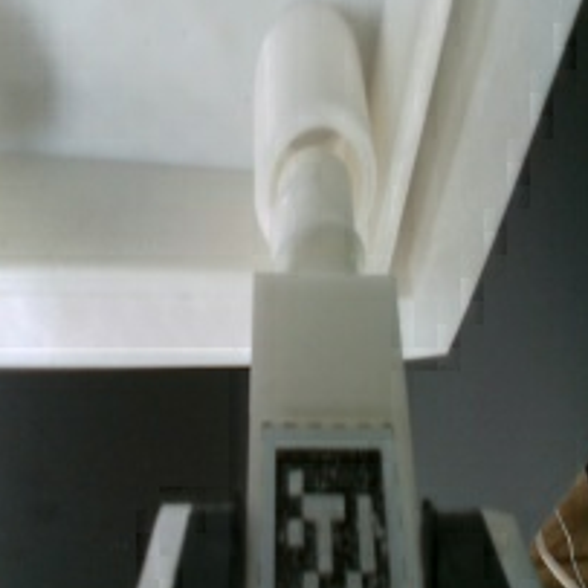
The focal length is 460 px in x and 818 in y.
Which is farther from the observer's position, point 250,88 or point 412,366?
point 412,366

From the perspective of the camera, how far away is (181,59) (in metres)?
0.130

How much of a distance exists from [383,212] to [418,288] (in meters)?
0.019

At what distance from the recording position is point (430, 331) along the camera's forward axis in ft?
0.496

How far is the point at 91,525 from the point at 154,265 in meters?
0.162

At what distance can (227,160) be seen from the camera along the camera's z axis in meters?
0.147

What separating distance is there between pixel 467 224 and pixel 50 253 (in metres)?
0.118

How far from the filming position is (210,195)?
143 millimetres

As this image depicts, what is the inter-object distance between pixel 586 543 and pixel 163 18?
2975 mm

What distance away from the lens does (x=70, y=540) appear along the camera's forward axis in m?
0.260

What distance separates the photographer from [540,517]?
12.19 inches

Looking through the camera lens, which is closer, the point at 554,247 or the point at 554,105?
the point at 554,105

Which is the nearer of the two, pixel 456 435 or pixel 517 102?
pixel 517 102

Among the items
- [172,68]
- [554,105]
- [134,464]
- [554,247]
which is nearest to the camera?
[172,68]

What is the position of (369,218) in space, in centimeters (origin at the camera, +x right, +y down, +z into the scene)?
(2.3, -1.3, 13.7)

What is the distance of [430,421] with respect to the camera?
238mm

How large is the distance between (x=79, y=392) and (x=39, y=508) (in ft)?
0.219

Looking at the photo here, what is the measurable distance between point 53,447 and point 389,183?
17.7 cm

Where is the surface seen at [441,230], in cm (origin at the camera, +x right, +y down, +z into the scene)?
(4.2, -1.0, 13.1)

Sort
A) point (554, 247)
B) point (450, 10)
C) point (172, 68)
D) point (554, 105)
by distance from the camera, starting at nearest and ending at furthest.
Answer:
point (450, 10) < point (172, 68) < point (554, 105) < point (554, 247)

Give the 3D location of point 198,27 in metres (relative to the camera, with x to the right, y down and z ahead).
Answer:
(-0.026, -0.041, 0.126)

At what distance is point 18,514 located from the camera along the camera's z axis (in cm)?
24.2

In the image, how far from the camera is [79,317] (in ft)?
0.443
